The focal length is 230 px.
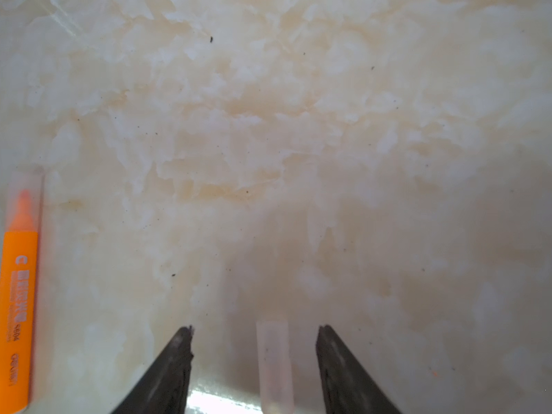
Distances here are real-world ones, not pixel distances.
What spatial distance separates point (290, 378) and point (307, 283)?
0.04 meters

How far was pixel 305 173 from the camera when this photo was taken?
0.13 meters

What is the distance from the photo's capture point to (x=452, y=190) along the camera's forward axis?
124 mm

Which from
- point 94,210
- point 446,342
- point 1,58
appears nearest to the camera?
point 446,342

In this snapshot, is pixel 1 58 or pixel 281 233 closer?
pixel 281 233

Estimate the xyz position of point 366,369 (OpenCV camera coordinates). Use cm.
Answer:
(4.1, 7.1, 11.2)

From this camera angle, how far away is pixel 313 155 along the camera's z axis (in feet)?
0.43

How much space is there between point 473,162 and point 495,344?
79 millimetres

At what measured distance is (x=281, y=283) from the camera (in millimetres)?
122

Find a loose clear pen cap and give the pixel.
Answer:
(274, 362)

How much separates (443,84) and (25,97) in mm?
280

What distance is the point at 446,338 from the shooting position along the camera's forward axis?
4.45 inches

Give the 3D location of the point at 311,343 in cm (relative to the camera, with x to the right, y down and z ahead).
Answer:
(1.7, 6.3, 11.6)

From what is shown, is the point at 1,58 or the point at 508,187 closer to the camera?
the point at 508,187

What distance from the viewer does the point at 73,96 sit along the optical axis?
15.3 centimetres

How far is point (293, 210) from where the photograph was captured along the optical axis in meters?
0.13

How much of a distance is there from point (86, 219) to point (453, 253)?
0.21 meters

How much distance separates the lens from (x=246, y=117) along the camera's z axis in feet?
0.46
